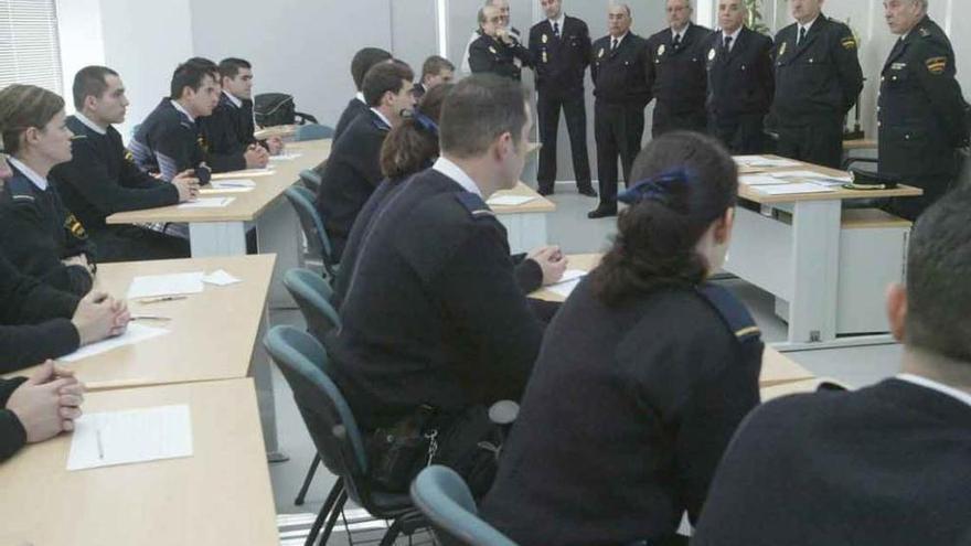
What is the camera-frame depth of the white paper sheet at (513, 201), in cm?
441.0
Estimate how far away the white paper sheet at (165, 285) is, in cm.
305.7
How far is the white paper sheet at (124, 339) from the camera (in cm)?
247.1
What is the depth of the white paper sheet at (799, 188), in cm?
467.2
